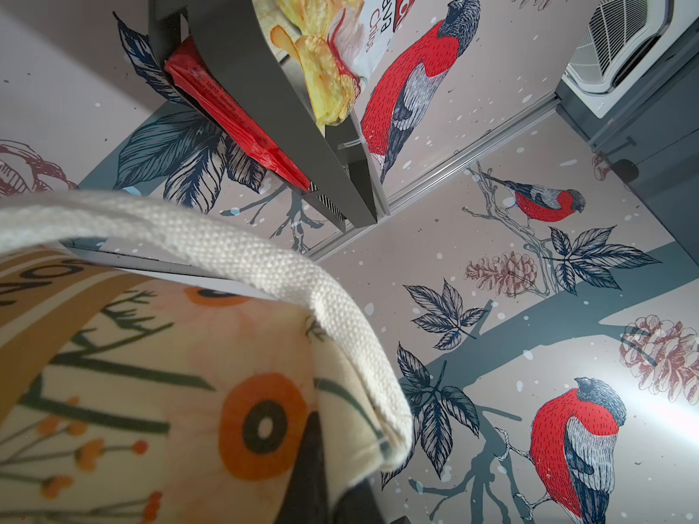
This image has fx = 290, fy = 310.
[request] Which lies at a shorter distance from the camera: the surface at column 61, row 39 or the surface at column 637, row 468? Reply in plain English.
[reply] Pretty sure it's the surface at column 61, row 39.
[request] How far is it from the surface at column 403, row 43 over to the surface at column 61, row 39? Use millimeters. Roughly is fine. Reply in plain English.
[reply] They're about 412 millimeters apart.
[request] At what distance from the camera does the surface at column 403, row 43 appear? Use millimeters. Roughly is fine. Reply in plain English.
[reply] The surface at column 403, row 43 sits about 444 millimeters away.
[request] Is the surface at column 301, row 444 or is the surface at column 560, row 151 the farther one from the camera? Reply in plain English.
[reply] The surface at column 560, row 151.
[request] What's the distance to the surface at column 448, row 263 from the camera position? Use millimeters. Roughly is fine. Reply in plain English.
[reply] Around 878 millimeters.
